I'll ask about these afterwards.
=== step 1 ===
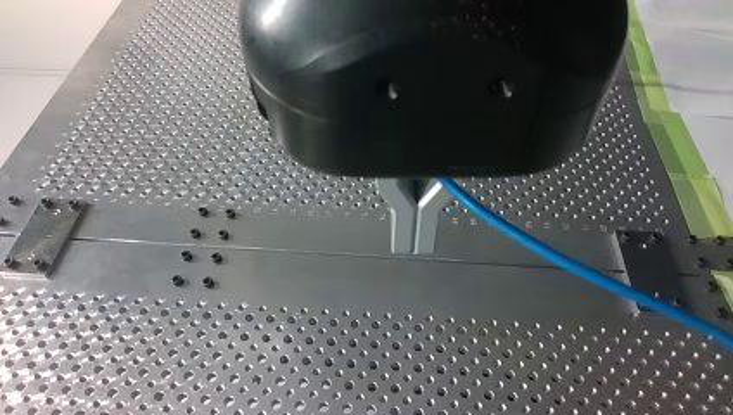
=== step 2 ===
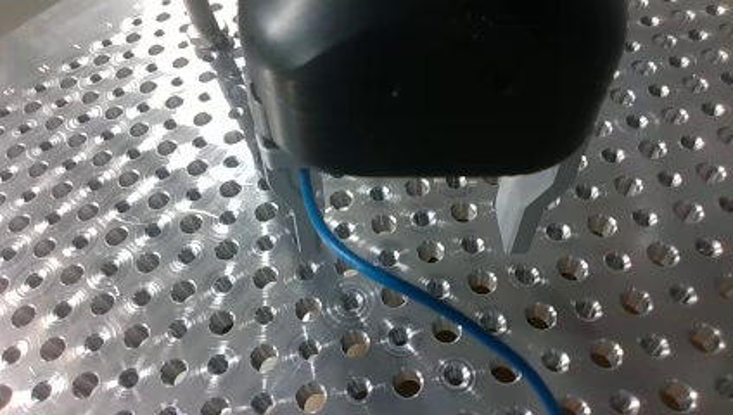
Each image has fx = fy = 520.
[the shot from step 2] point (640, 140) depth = 0.192 metres
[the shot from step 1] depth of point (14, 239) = 0.551 metres
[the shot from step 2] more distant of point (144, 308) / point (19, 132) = point (19, 132)
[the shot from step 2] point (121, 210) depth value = 0.207 metres
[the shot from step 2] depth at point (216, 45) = 0.257 metres
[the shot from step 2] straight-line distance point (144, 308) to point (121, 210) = 0.049 metres
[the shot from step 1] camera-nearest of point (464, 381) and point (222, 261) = point (464, 381)
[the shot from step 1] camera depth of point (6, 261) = 0.527 metres
